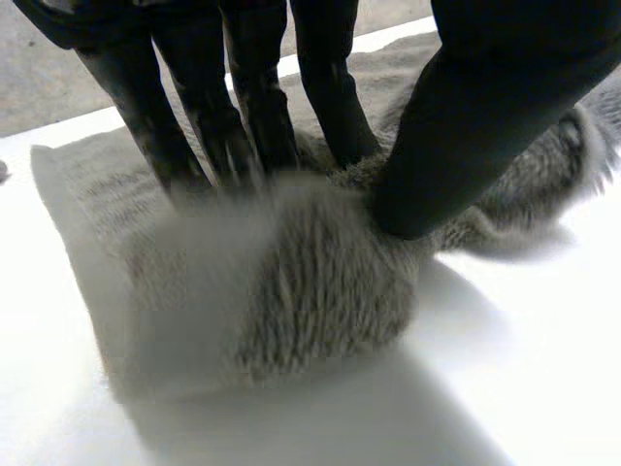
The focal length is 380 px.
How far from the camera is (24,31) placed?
493mm

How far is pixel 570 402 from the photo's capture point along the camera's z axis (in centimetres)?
12.6

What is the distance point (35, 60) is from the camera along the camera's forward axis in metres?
0.509

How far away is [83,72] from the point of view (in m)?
0.537

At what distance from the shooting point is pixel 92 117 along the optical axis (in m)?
0.532

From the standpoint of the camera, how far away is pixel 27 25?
1.615ft

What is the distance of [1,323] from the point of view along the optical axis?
0.170 meters

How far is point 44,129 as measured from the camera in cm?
52.9
